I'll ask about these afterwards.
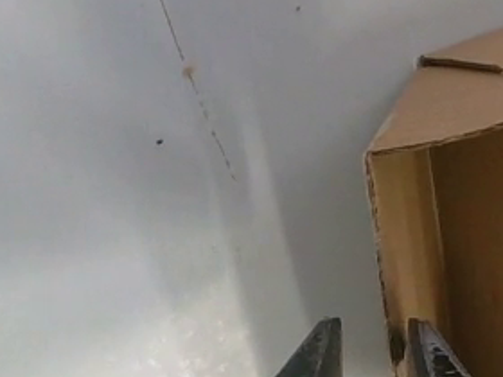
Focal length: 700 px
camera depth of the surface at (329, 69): 166 millimeters.
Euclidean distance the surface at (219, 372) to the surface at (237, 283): 22 millimeters.
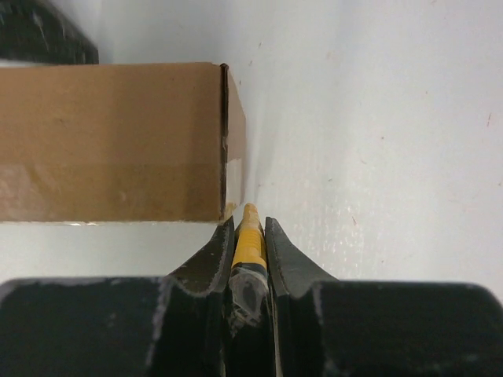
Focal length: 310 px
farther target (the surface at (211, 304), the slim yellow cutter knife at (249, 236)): The slim yellow cutter knife at (249, 236).
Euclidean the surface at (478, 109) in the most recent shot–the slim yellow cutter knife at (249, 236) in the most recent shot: 197 millimeters.
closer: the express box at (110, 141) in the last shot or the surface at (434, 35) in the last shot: The express box at (110, 141) in the last shot.
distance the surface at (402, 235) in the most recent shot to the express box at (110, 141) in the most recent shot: 194 millimeters.
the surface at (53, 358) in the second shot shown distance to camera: 30 millimeters.
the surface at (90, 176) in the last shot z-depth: 119 millimeters.
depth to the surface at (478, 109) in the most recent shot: 211 millimeters.
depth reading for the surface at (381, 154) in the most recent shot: 214 millimeters.
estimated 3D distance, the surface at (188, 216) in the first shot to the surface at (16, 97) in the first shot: 41 millimeters.
